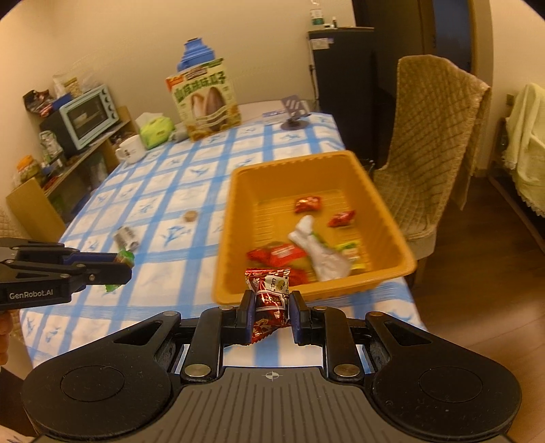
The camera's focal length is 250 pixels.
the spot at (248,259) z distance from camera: 352 mm
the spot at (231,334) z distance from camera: 87 mm
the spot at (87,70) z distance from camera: 1075 mm
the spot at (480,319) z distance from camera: 848 mm
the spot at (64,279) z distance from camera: 126 mm
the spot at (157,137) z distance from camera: 865 mm
